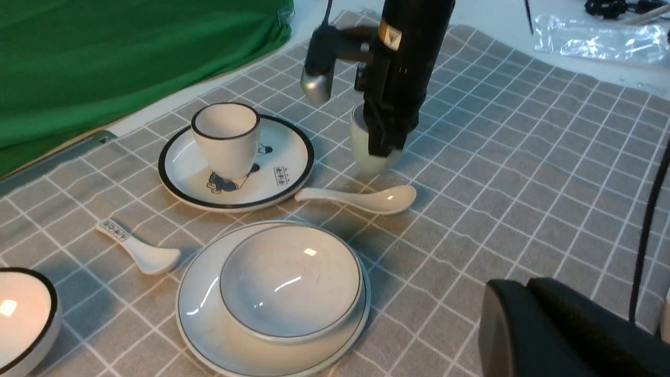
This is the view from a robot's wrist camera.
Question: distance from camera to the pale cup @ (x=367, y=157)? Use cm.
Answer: 53.8 centimeters

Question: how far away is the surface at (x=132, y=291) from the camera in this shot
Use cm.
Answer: 46.7 centimeters

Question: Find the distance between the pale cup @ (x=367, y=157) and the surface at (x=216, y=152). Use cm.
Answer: 17.0 centimeters

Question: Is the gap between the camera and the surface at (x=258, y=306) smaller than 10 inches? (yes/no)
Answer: No

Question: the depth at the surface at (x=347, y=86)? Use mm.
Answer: 772 millimeters

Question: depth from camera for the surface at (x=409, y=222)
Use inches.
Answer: 21.7 inches

